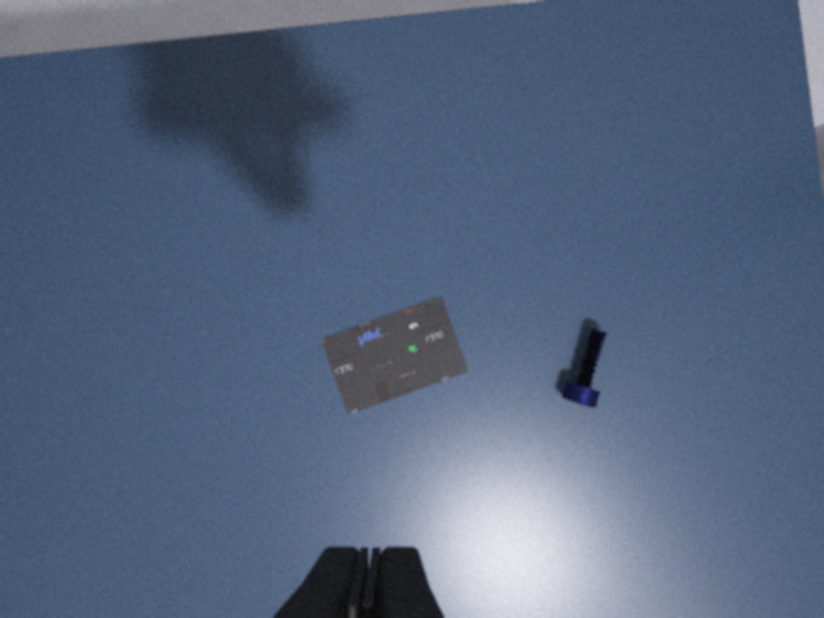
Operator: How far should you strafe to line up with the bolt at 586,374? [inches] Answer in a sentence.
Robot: The TCP must translate sideways to align with the bolt at 586,374, by 4.8 inches to the right.
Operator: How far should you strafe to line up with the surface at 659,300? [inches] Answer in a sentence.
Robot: The TCP must translate sideways to align with the surface at 659,300, by 6.9 inches to the right.
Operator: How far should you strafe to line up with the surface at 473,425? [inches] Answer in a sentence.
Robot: The TCP must translate sideways to align with the surface at 473,425, by 2.0 inches to the right.
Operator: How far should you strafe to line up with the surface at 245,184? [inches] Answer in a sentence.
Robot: The TCP must translate sideways to align with the surface at 245,184, by 4.1 inches to the left.
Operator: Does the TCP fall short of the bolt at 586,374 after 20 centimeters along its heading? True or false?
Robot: true
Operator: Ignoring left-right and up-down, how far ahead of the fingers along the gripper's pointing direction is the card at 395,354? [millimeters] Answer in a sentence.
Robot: In the gripper's forward direction, the gap from the tips to the card at 395,354 measures 284 millimeters.
